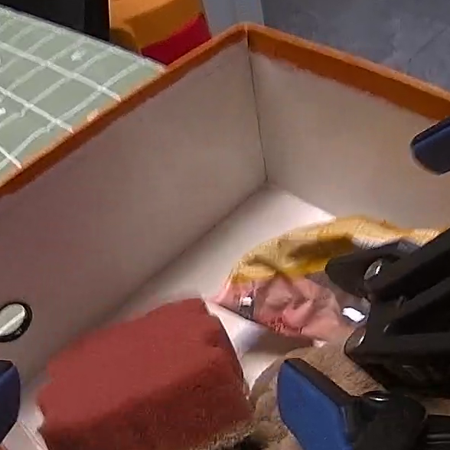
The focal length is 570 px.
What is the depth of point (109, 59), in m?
0.509
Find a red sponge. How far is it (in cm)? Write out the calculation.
Position in the image: (147, 398)
Endpoints: (44, 437), (238, 363)
Size in pixels = sqrt((238 - 44)**2 + (437 - 363)**2) = 208 px
Real size ~ 6.4 cm
Depth = focal length * real size / size in pixels = 570 * 6.4 / 208 = 17.5 cm
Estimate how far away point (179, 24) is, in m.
1.000
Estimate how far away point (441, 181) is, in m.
0.241
